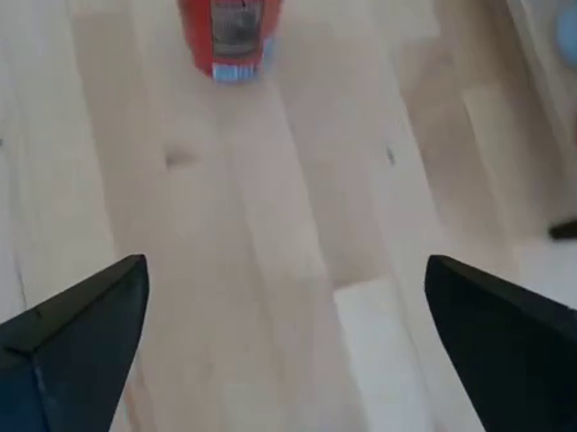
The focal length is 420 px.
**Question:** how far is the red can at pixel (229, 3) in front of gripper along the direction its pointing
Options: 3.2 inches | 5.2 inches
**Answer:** 5.2 inches

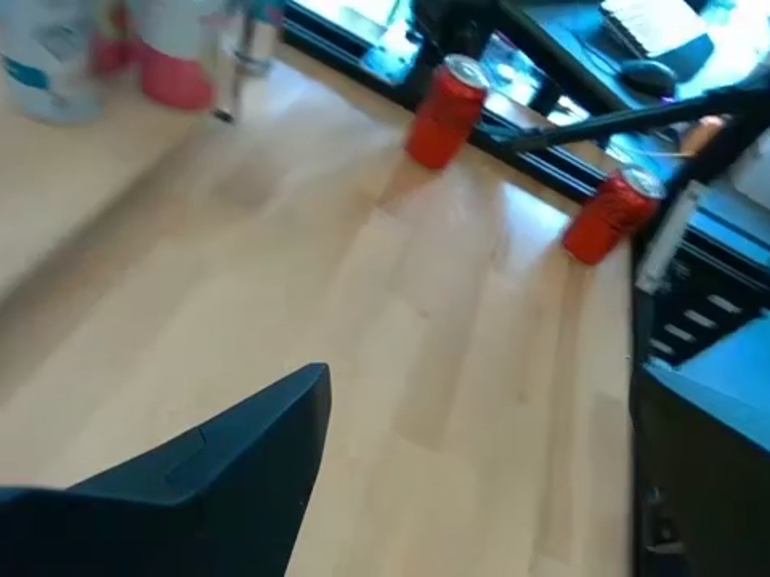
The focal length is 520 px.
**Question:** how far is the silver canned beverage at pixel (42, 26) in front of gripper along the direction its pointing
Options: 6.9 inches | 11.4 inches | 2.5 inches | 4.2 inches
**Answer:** 11.4 inches

